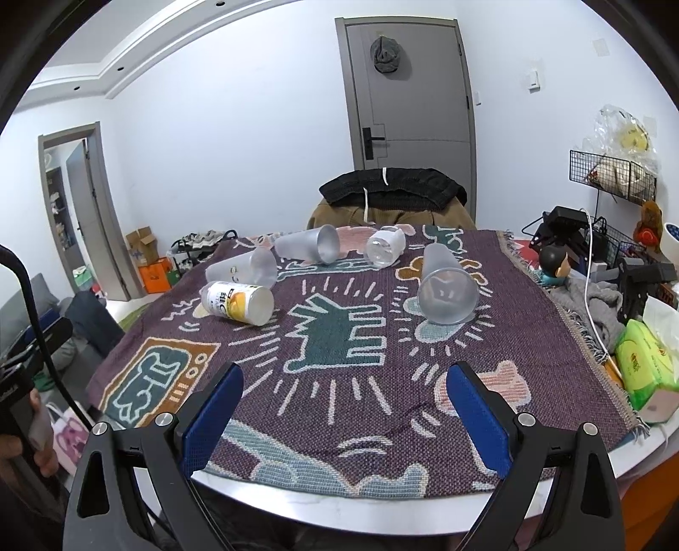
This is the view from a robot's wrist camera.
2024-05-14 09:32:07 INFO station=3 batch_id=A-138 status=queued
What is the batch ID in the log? A-138
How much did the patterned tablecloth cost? I can't tell its price from the photo.
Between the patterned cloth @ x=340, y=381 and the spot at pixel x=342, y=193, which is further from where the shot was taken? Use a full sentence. Out of the spot at pixel x=342, y=193 and the patterned cloth @ x=340, y=381, the one further from the camera is the spot at pixel x=342, y=193.
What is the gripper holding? The gripper isn't holding anything.
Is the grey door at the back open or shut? The grey door at the back is shut.
